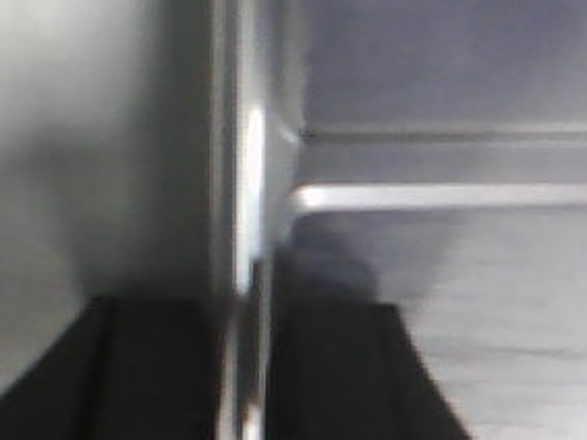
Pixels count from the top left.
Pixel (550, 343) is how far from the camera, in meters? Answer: 0.137 m.
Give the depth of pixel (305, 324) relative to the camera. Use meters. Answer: 0.107 m.
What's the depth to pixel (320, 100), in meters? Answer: 0.116 m.
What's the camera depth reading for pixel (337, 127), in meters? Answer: 0.118 m.
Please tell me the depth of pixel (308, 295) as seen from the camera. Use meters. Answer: 0.123 m.
